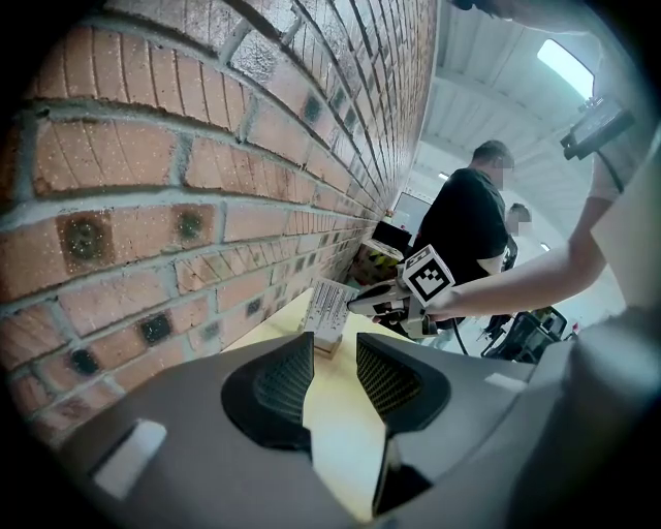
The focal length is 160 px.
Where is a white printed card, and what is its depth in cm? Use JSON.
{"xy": [328, 307], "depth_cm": 32.0}
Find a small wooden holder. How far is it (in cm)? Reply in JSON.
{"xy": [327, 342], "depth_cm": 33.1}
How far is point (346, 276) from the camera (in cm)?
138.5
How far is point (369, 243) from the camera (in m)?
1.37
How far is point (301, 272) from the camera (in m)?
0.44
